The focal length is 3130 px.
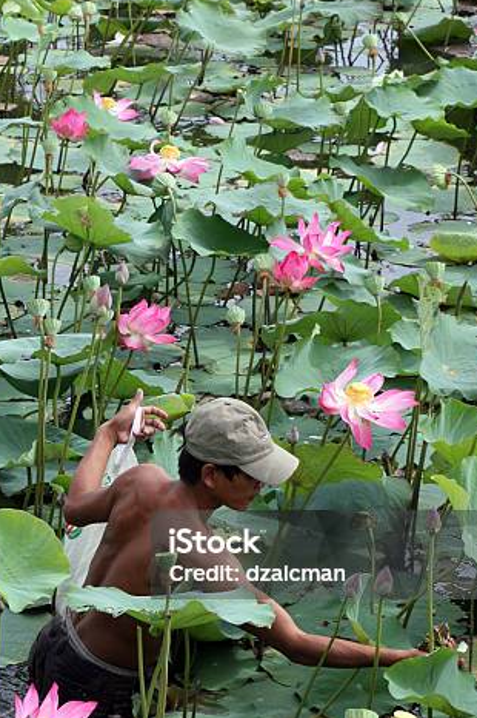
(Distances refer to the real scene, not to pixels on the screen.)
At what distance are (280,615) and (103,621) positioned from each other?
337 mm

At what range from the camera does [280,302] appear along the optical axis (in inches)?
303

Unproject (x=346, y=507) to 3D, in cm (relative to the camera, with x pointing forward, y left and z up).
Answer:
(586, -20, -28)

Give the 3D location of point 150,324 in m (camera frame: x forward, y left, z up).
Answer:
(6.27, 0.18, 0.07)

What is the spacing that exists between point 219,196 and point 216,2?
112 inches

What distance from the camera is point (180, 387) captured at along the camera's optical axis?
6.88 m

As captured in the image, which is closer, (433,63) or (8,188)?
(8,188)

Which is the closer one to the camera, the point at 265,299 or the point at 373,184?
the point at 265,299

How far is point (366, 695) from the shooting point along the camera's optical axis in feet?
17.3

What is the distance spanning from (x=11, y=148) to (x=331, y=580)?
12.2ft

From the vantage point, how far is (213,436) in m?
4.91

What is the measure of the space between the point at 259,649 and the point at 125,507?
2.04 feet

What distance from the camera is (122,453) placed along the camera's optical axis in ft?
18.2

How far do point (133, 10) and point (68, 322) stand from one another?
4972mm

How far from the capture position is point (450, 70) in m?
9.10

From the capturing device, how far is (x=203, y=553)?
491 cm

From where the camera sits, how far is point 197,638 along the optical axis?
18.2 feet

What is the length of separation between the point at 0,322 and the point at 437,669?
3.35 metres

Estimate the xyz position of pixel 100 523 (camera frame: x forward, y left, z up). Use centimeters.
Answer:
(535, 24, -28)

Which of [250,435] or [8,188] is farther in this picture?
[8,188]

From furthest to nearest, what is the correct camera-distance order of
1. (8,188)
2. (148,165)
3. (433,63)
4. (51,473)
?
(433,63), (8,188), (148,165), (51,473)

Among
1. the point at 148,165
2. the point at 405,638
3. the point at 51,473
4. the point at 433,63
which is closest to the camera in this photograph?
the point at 405,638

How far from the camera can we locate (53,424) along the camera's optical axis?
651cm
